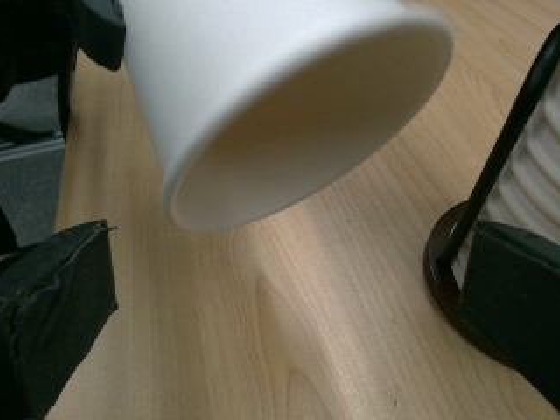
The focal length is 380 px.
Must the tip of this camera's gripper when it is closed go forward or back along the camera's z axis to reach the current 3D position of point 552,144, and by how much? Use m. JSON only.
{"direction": "forward", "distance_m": 0.021}

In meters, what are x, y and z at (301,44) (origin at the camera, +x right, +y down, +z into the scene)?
(0.004, -0.031, 0.073)

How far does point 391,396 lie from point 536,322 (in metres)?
0.126

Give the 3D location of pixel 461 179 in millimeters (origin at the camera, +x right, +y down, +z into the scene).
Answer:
(124, -21, 269)

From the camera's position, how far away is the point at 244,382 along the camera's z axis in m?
0.186

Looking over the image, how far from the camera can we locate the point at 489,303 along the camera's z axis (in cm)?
8.5

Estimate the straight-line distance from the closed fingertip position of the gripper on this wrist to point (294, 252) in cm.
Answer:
12.3

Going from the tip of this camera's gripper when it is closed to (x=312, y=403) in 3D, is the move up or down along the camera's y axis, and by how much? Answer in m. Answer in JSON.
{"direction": "down", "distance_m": 0.085}

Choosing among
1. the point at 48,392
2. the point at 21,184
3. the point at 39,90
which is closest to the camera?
the point at 48,392

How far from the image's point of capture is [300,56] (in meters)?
0.073

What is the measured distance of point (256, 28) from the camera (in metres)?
0.076

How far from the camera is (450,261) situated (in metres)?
0.205

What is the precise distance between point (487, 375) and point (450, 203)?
10.8cm

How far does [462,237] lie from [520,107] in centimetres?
7.2

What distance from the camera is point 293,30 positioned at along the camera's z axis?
0.241ft

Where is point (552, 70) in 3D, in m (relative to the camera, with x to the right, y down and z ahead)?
(0.090, -0.046, 0.132)

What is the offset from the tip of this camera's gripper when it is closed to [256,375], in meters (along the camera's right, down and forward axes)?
(-0.013, 0.076, 0.076)

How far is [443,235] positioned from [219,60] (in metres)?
0.190

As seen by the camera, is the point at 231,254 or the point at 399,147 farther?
the point at 399,147

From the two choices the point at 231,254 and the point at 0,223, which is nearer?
the point at 231,254

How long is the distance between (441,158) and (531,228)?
142 mm

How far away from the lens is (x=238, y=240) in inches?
9.46

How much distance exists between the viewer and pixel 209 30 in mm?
79

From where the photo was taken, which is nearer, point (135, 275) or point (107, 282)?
point (107, 282)

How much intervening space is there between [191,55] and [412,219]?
20.0 cm

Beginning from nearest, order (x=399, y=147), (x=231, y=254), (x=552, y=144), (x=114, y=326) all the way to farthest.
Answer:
1. (x=552, y=144)
2. (x=114, y=326)
3. (x=231, y=254)
4. (x=399, y=147)

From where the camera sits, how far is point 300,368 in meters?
0.191
